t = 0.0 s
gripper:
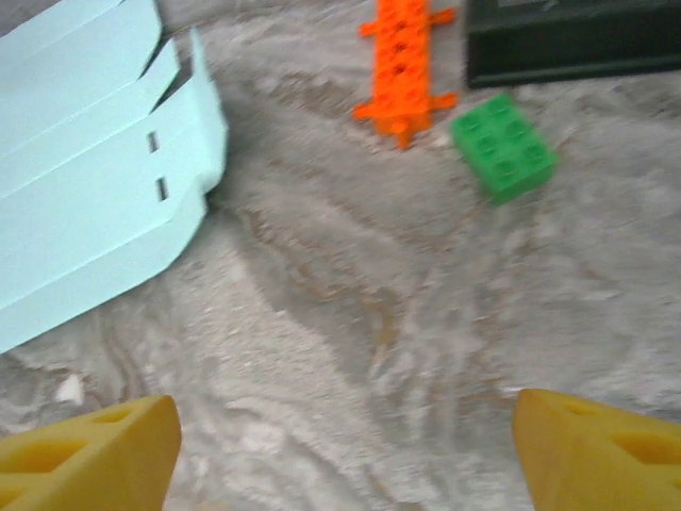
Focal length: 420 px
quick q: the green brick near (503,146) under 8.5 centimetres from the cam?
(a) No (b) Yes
a
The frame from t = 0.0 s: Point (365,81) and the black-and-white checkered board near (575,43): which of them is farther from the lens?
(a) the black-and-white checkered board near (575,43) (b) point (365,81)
b
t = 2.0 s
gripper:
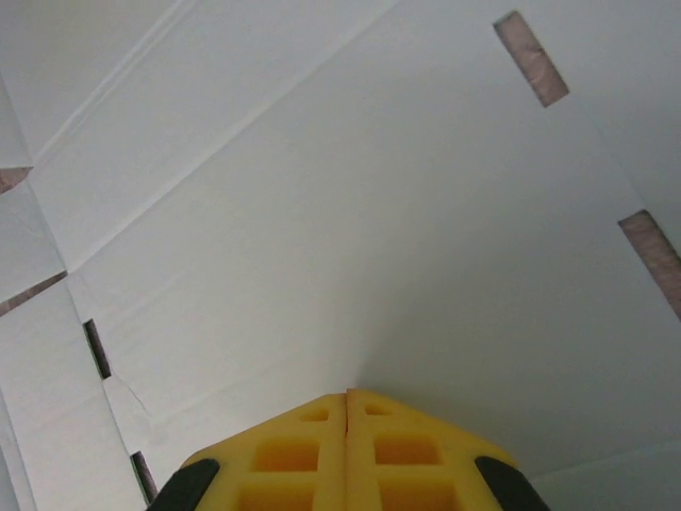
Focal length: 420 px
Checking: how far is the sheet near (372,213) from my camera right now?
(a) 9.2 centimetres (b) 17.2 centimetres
a
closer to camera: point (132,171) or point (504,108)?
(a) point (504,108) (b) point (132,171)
a
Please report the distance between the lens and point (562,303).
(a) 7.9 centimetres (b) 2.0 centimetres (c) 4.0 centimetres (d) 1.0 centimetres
a
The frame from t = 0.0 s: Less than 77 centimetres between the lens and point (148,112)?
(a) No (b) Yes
b
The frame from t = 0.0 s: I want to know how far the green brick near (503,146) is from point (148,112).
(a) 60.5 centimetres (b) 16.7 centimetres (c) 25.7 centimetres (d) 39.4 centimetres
c
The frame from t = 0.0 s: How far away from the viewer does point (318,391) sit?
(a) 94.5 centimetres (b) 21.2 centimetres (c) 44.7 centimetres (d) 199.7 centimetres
b
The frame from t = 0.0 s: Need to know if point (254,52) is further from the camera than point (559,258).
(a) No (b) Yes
b
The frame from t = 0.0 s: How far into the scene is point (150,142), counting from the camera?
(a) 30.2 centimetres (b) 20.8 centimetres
a
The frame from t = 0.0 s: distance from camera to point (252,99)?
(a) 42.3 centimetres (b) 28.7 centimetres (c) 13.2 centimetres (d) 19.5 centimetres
b
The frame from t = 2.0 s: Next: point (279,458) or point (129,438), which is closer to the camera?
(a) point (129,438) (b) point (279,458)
b
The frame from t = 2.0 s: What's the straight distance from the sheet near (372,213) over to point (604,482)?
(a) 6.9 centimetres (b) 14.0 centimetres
a
